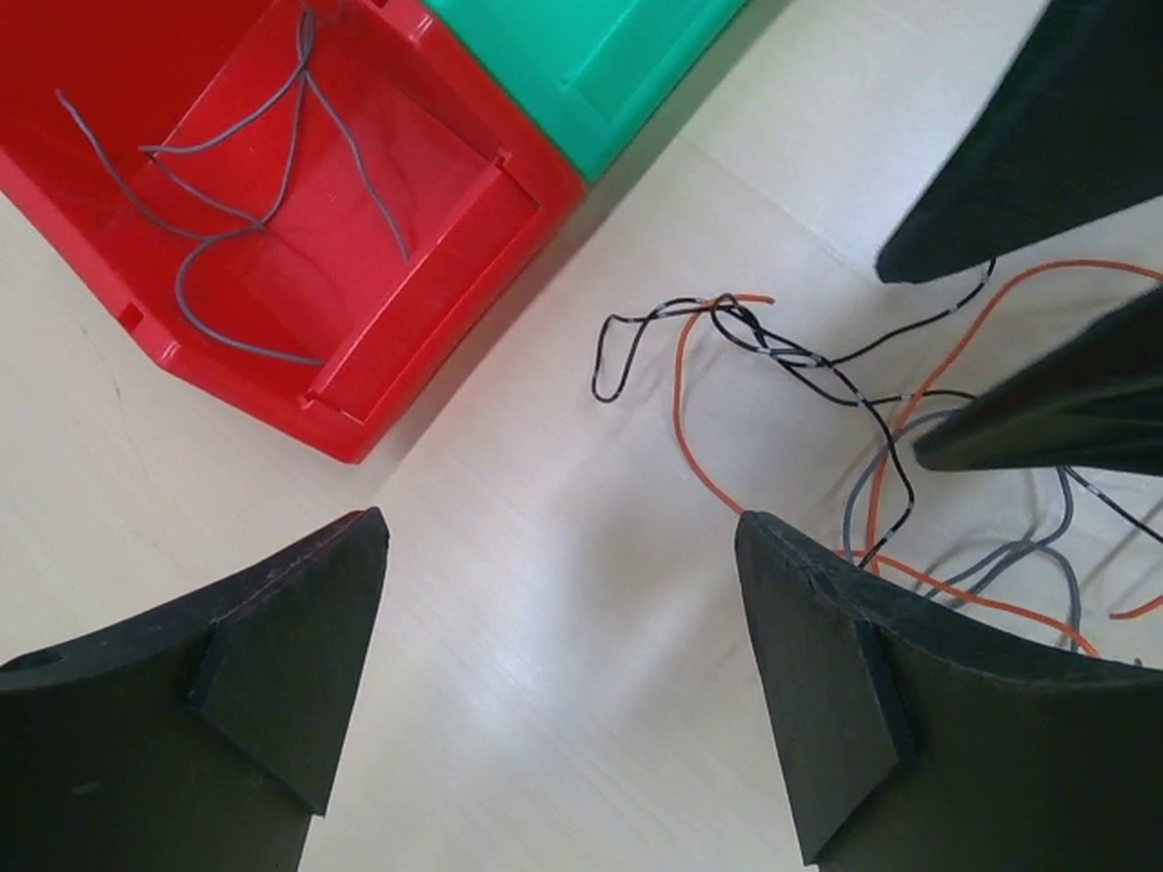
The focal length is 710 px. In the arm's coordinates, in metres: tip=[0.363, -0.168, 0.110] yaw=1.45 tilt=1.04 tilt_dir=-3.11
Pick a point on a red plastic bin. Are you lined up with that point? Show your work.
Red plastic bin: pixel (478, 189)
Where the gripper would land if lowered straight down: (639, 528)
Offset right in the image ≈ -0.037 m
Offset up in the image ≈ 0.100 m
Image right, in the arm's axes = (cos(yaw), sin(yaw)) = (cos(1.45), sin(1.45)) = (0.121, 0.993)
Image up, in the arm's axes = (-sin(yaw), cos(yaw)) = (-0.993, 0.121)
Move = offset right × image right + offset up × image up = -0.037 × (0.121, 0.993) + 0.100 × (-0.993, 0.121) = (-0.104, -0.025) m
Target = tip + move = (0.363, -0.168) + (-0.104, -0.025) = (0.259, -0.193) m
Distance to move = √((-0.104)² + (-0.025)²) = 0.107 m
Lined up (within 0.02 m)? 0.107 ≥ 0.02, so no
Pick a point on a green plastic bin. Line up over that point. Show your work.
Green plastic bin: pixel (591, 68)
Where the gripper would land if lowered straight down: (639, 528)
Offset right in the image ≈ -0.003 m
Offset up in the image ≈ 0.134 m
Image right, in the arm's axes = (cos(yaw), sin(yaw)) = (cos(1.45), sin(1.45)) = (0.121, 0.993)
Image up, in the arm's axes = (-sin(yaw), cos(yaw)) = (-0.993, 0.121)
Move = offset right × image right + offset up × image up = -0.003 × (0.121, 0.993) + 0.134 × (-0.993, 0.121) = (-0.133, 0.013) m
Target = tip + move = (0.363, -0.168) + (-0.133, 0.013) = (0.230, -0.155) m
Distance to move = √((-0.133)² + 0.013²) = 0.134 m
Already lined up (within 0.02 m)? 0.134 ≥ 0.02, so no
